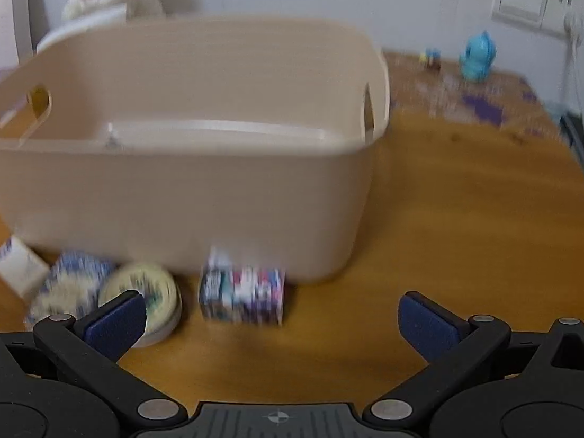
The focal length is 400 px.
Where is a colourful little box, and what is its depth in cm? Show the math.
Position in the image: (242, 291)
Endpoints: (199, 291), (283, 297)
Span in the image = √((283 − 199)² + (297 − 291)²) = 84 px
Physical span ≈ 5.0 cm
Depth = focal length × physical span / span in the image = 400 × 5.0 / 84 = 23.8 cm
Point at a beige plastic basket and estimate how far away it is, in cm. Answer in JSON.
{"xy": [185, 171], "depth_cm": 18.0}
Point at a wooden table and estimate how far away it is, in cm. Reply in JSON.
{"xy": [466, 213], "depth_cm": 30.5}
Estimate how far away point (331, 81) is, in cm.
33.8
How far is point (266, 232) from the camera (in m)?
0.211
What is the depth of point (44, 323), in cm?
8.2
